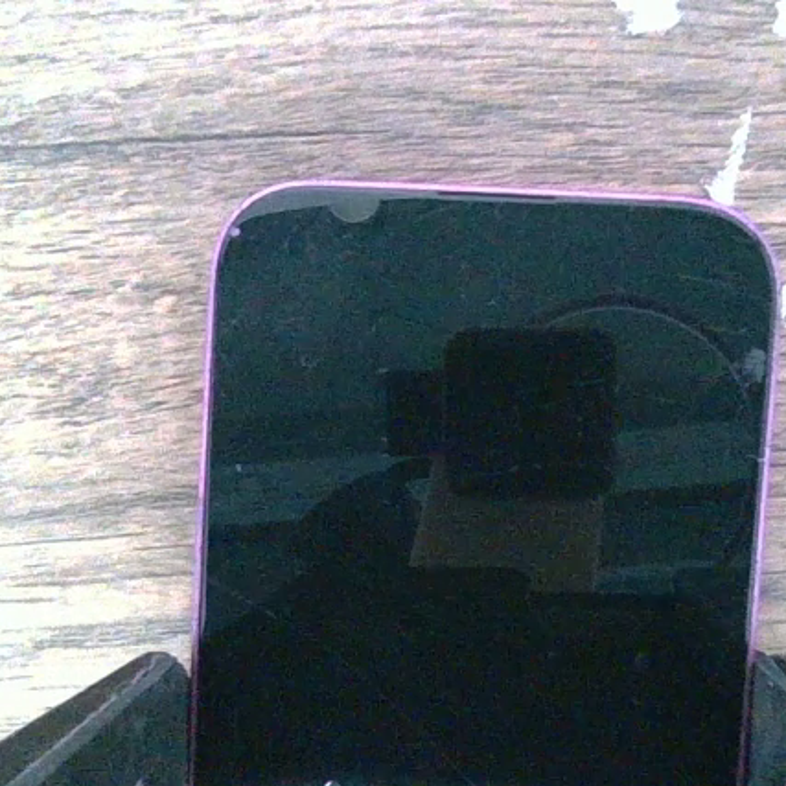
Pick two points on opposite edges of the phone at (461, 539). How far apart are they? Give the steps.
True size ≈ 7.0 cm
Edge pixels: (203, 529), (758, 552)
Apparent size = √((758 − 203)² + (552 − 529)²) = 555 px
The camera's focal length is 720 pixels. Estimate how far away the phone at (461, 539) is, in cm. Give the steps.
Distance = focal length × true size ÷ apparent size = 720 × 7.0 ÷ 555 = 9.1 cm
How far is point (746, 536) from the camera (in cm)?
8.9
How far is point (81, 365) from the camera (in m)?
0.099
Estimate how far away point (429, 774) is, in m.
0.091
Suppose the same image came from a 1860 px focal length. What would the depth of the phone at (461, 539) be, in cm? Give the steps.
Distance = focal length × true size ÷ apparent size = 1860 × 7.0 ÷ 555 = 23.5 cm
